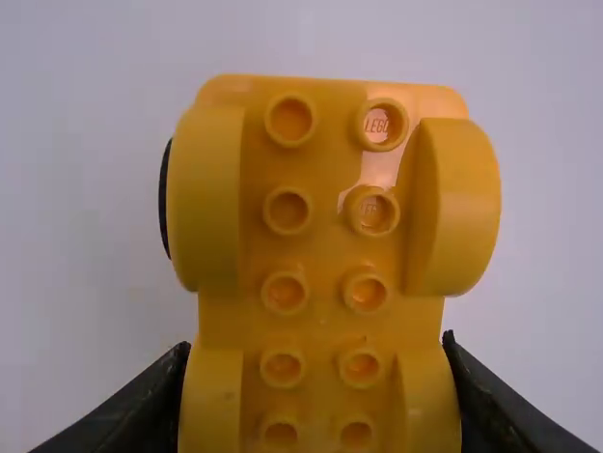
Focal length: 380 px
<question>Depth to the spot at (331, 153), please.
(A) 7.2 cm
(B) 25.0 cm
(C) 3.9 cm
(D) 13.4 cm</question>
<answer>A</answer>
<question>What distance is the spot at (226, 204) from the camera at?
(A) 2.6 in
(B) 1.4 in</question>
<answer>A</answer>
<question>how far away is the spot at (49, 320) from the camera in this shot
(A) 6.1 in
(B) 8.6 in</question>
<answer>B</answer>
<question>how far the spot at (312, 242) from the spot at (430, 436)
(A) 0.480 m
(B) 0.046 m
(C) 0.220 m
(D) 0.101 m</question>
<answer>B</answer>
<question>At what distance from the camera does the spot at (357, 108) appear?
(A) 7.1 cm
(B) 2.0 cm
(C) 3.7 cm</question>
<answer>A</answer>
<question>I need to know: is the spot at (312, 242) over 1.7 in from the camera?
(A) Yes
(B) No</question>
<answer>A</answer>
